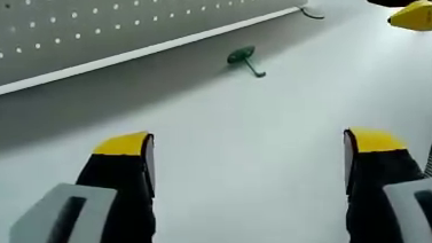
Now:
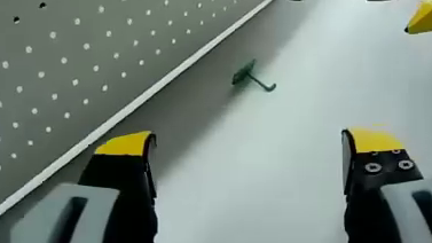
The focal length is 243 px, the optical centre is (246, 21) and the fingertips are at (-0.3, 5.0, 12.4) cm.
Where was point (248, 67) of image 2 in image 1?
[246, 52]
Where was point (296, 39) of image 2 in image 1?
[302, 46]
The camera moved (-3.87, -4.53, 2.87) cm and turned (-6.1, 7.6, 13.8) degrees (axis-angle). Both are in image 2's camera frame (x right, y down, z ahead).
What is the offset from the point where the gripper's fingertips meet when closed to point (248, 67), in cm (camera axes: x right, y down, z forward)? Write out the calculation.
Same point in image 1: (246, 52)
Lens distortion: small
With the camera's turn undone = (246, 52) rotated by (6.1, -7.6, -13.8) degrees = (218, 29)
Disparity in y = 29 − 67 = -38 px
Pixels from centre = 29 − 21 = 8 px
Depth = (focal length × move down − pixels from centre × move ahead) / disparity = (243 × (-4.53) − 8 × 2.87) / (-38) = (-1100.79 − 22.96) / (-38) = -1123.75 / (-38) = 29.6 cm
Right of the camera = (x − centre x) × depth / focal length = (248 − 246) × 29.6 / 243 = 0.2 cm
Down from the camera = (y − centre y) × depth / focal length = (67 − 21) × 29.6 / 243 = 5.6 cm
From the fingertips = (right, down, depth) − fingertips = (0.2, 5.6, 29.6) − (-0.3, 5.0, 12.4) = (0.5, 0.6, 17.2) cm
Would closing now pinch that exact spot? no
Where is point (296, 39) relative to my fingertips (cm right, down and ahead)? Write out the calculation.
Same point in image 1: (302, 46)
Lens distortion: small
With the camera's turn undone = (302, 46) rotated by (6.1, -7.6, -13.8) degrees = (270, 10)
Disparity in y = 10 − 39 = -29 px
Pixels from centre = 10 − 21 = -11 px
Depth = (focal length × move down − pixels from centre × move ahead) / disparity = (243 × (-4.53) − (-11) × 2.87) / (-29) = (-1100.79 − (-31.57)) / (-29) = -1069.22 / (-29) = 36.9 cm
Right of the camera ≈ 7.6 cm
Down from the camera ≈ 2.9 cm
From the fingertips = (right, down, depth) − fingertips = (7.6, 2.9, 36.9) − (-0.3, 5.0, 12.4) = (7.9, -2.1, 24.5) cm
Would closing now pinch that exact spot? no
